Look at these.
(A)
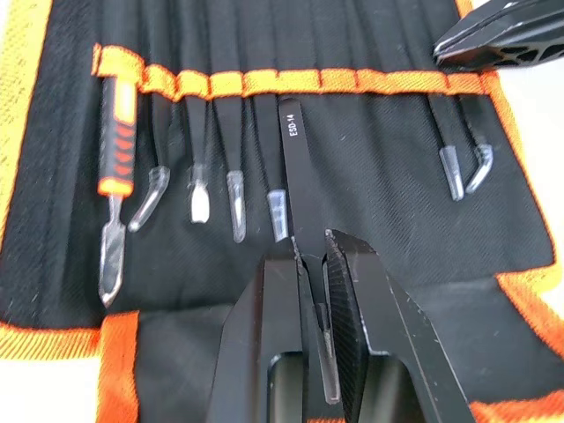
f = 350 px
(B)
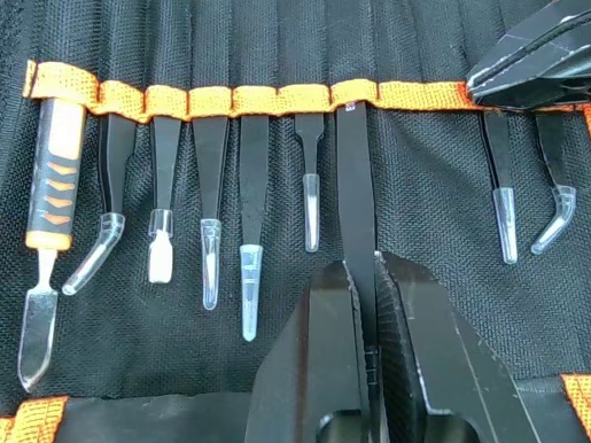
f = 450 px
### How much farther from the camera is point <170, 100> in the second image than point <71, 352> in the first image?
0.025 meters

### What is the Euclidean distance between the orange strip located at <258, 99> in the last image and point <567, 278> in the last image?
0.105 meters

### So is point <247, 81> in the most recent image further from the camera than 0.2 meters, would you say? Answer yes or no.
No

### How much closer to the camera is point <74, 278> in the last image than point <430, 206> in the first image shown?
0.026 meters

